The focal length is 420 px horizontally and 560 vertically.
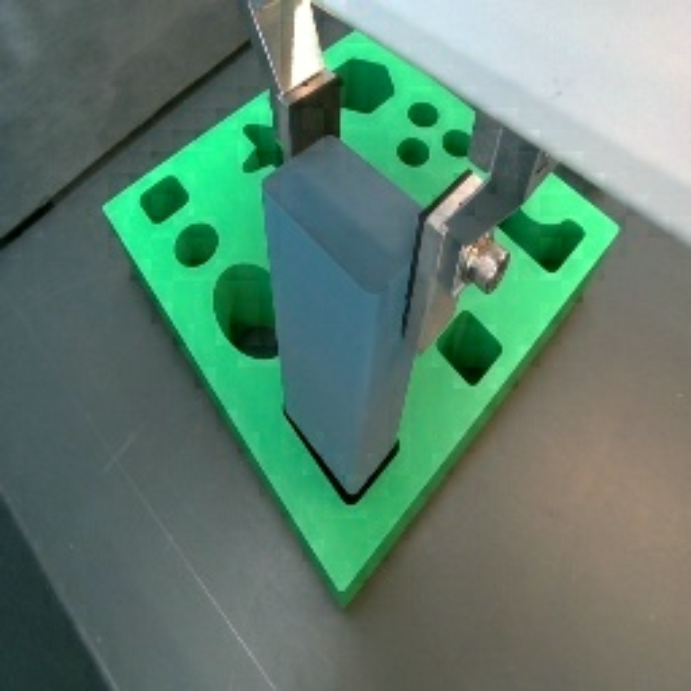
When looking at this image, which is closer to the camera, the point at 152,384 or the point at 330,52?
the point at 152,384

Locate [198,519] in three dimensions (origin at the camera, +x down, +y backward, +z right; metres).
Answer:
(0.073, -0.238, -0.079)

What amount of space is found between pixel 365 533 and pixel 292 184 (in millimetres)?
116

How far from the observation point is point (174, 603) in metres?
0.22

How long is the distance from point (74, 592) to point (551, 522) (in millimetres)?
261

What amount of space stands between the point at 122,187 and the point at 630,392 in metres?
0.39

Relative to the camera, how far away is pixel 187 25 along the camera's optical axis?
1.256 feet

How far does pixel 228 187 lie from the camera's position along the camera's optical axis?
0.27m

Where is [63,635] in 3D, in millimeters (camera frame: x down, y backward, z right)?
(107, -208, -136)

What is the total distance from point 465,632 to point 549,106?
204 millimetres

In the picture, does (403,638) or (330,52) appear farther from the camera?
(330,52)

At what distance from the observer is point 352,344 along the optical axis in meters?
0.13

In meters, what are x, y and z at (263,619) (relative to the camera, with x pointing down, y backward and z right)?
(0.105, -0.217, -0.038)

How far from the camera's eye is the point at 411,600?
0.719 feet

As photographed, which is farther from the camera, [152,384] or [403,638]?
[152,384]

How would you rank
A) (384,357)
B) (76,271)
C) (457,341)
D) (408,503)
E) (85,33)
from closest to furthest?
1. (384,357)
2. (408,503)
3. (457,341)
4. (76,271)
5. (85,33)

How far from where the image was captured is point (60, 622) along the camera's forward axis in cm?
21.3

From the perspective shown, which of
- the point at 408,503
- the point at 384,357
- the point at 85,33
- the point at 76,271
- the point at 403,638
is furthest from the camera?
the point at 85,33

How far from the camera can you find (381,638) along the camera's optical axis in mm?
212

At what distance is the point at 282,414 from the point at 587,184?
0.954ft

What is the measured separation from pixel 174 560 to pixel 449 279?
0.20 metres

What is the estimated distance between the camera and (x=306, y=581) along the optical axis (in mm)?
224

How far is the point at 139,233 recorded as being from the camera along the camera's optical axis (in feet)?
0.85
